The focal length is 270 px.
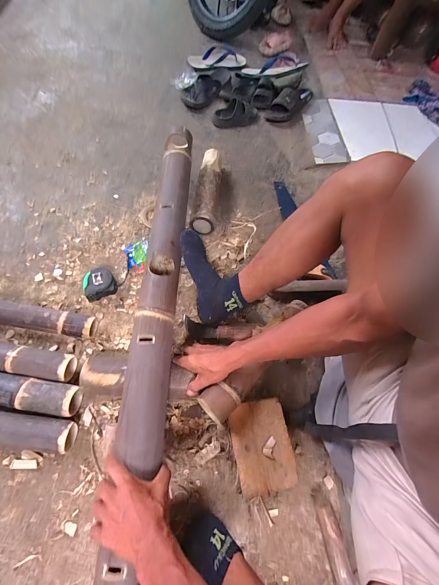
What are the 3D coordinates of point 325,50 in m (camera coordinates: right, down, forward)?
(0.518, -1.195, 1.346)

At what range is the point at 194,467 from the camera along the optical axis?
539 millimetres

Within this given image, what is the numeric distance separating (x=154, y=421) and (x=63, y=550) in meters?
0.282

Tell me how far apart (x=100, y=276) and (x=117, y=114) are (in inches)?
39.96

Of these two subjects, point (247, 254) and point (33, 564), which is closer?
point (33, 564)

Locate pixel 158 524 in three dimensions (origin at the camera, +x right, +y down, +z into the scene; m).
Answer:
(-0.085, 0.320, 0.359)

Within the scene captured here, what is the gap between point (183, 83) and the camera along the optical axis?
112.4cm

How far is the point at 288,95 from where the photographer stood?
1047 millimetres

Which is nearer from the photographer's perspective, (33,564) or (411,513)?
(411,513)

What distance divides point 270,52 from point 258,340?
144.8cm

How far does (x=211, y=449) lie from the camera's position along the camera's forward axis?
0.553 m

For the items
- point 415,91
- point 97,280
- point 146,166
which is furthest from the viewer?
point 415,91

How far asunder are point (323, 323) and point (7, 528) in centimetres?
66.2

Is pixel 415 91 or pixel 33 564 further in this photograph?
pixel 415 91

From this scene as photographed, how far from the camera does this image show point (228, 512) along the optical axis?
52.2 centimetres

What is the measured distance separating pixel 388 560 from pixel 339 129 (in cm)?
124.6

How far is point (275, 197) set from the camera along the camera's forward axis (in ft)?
3.041

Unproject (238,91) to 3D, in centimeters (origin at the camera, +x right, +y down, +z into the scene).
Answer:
(7.5, -85.8, 114.3)

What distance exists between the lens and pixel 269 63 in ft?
3.554

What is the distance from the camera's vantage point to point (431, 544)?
30.0cm

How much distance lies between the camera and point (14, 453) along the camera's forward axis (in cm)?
50.3

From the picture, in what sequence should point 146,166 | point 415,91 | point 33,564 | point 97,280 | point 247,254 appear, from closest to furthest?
point 33,564, point 97,280, point 247,254, point 146,166, point 415,91

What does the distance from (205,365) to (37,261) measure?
566 mm
